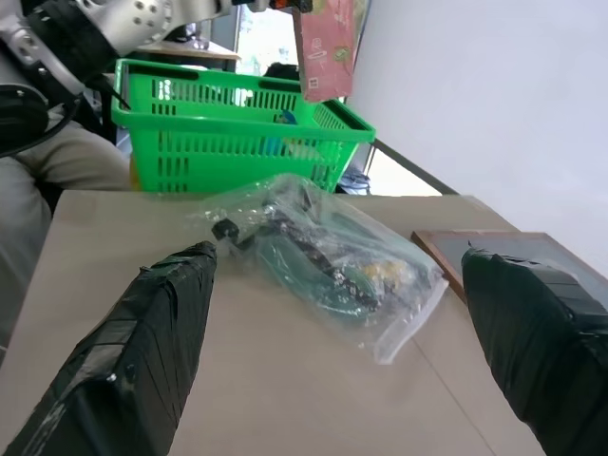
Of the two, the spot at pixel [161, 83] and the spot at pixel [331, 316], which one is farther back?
The spot at pixel [161, 83]
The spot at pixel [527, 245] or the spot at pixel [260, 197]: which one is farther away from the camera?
The spot at pixel [527, 245]
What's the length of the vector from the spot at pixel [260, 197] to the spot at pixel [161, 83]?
~0.430 m
